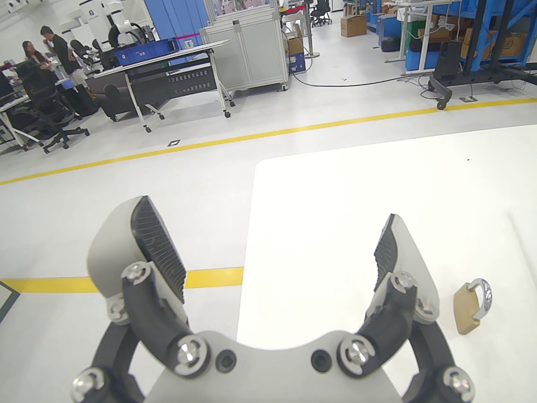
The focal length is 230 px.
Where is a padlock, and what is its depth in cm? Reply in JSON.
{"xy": [472, 308], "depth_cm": 21.5}
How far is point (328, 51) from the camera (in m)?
4.354
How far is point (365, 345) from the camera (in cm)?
6.1
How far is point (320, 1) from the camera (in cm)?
598.5
